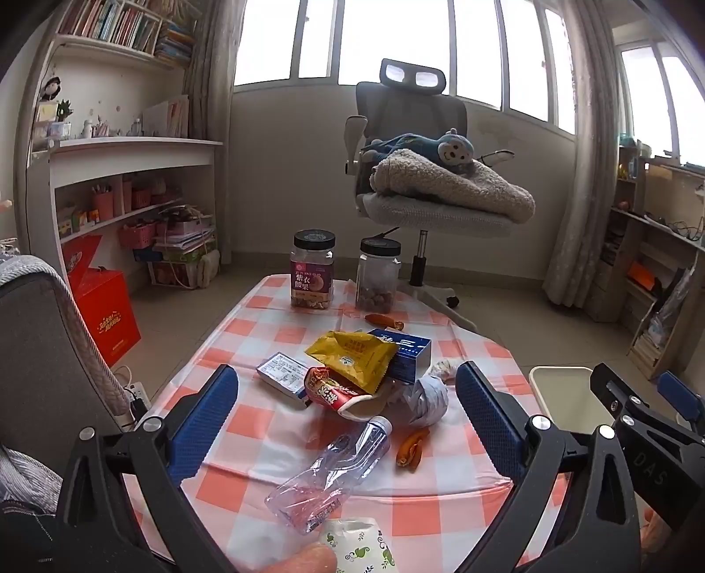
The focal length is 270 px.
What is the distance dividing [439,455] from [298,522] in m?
0.203

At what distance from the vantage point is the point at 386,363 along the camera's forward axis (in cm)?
34.9

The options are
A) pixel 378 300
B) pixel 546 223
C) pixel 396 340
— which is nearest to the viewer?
pixel 396 340

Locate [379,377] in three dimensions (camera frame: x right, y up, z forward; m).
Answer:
(0.042, -0.111, 0.342)

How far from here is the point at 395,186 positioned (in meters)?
0.686

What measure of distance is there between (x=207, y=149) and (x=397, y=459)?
1481mm

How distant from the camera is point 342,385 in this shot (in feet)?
1.121

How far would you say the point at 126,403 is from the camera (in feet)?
1.691

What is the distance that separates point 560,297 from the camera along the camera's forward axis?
1240mm

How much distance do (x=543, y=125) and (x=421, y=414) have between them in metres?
1.779

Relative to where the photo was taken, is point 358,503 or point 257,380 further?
point 257,380

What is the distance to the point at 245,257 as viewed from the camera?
154.1 centimetres

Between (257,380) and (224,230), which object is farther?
(224,230)

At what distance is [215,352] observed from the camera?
1.500ft

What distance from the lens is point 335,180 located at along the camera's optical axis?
1.359 metres

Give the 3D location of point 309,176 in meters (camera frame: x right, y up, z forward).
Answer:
(-0.201, 0.616, 1.356)

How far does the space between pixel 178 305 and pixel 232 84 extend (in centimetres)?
121.8

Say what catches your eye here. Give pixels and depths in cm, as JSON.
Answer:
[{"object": "blue box", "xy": [406, 351], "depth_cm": 35.2}, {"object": "red wrapper", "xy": [331, 392], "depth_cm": 31.5}]
